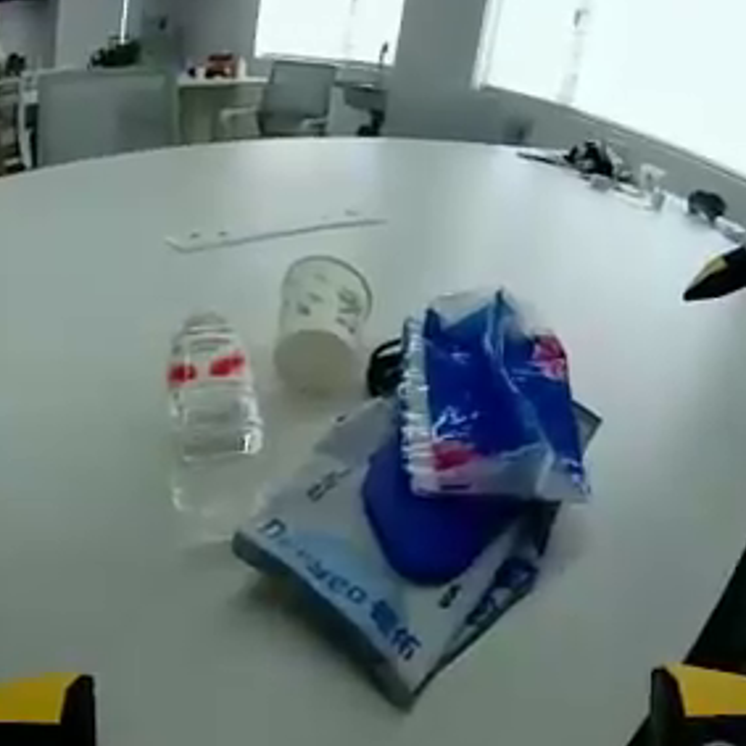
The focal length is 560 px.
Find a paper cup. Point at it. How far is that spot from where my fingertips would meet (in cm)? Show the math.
Where the fingertips would meet: at (362, 649), depth ~ 12.4 cm
Paper cup: at (322, 293), depth ~ 36.6 cm
Forward = object depth - fingertip depth = 36.6 - 12.4 = 24.2 cm
Right of the fingertips ~ -3.2 cm
Down from the fingertips ~ -14.6 cm
Straight-line distance = sqrt(forward**2 + right**2 + down**2) = sqrt(24.2**2 + (-3.2)**2 + (-14.6)**2) = 28.4 cm
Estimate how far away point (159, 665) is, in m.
0.210
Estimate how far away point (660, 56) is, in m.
1.876
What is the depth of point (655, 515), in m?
0.330
